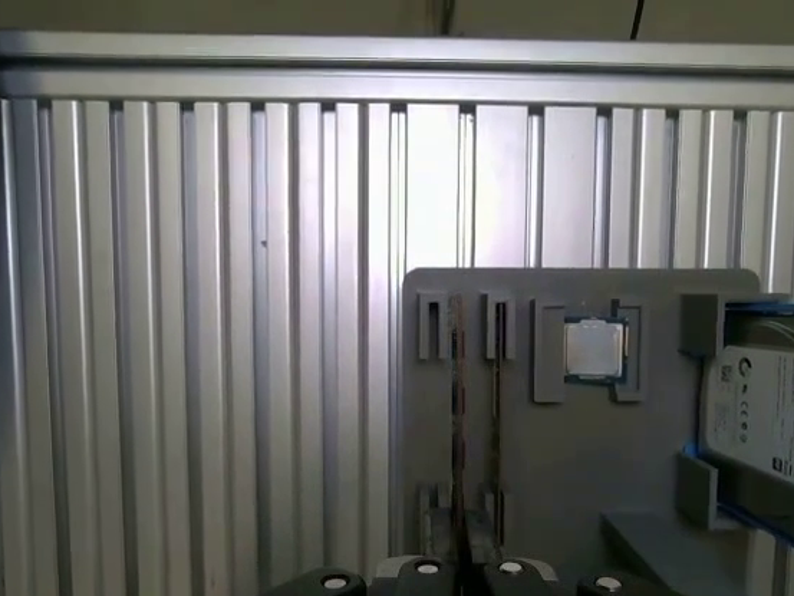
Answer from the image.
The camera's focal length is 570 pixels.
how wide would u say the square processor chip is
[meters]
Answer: 0.032
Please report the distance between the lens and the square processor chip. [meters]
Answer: 0.315
